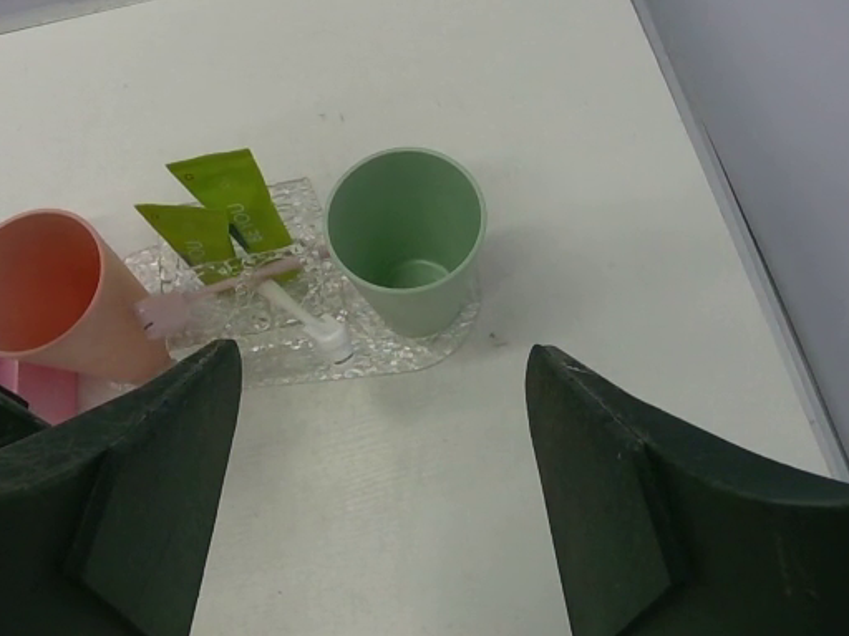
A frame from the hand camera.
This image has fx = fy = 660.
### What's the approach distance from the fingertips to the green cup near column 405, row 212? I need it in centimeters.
21.8 centimetres

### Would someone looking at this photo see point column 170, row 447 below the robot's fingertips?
yes

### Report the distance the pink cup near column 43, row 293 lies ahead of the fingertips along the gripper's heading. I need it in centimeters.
17.7 centimetres

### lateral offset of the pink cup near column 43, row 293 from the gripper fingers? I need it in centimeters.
22.0 centimetres left

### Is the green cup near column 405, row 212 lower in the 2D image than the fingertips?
no

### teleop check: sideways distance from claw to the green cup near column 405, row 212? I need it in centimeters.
1.1 centimetres right

